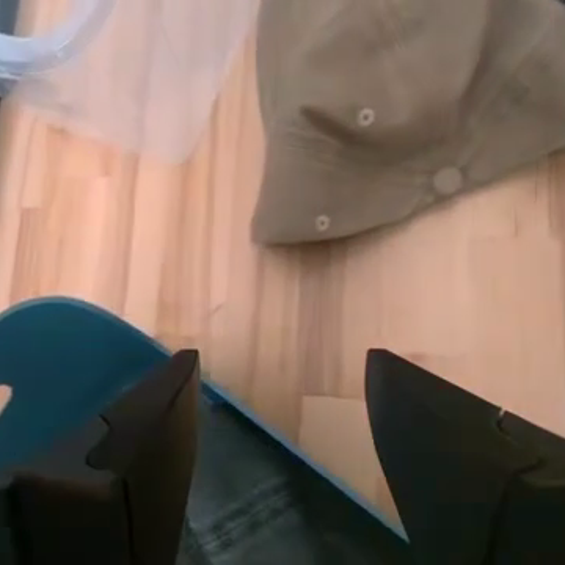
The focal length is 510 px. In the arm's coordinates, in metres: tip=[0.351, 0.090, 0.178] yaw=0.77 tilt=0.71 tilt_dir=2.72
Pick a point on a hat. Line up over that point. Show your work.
Hat: at (426, 93)
Spot straight below the gripper: (363, 418)
Offset right in the image ≈ 0.047 m
Offset up in the image ≈ 0.151 m
Image right, in the arm's axes = (cos(yaw), sin(yaw)) = (cos(0.77), sin(0.77)) = (0.718, 0.696)
Image up, in the arm's axes = (-sin(yaw), cos(yaw)) = (-0.696, 0.718)
Move = offset right × image right + offset up × image up = 0.047 × (0.718, 0.696) + 0.151 × (-0.696, 0.718) = (-0.071, 0.141) m
Target = tip + move = (0.351, 0.090) + (-0.071, 0.141) = (0.280, 0.231) m
Distance to move = √((-0.071)² + 0.141²) = 0.158 m
Lined up already (within 0.02 m)? 0.158 ≥ 0.02, so no
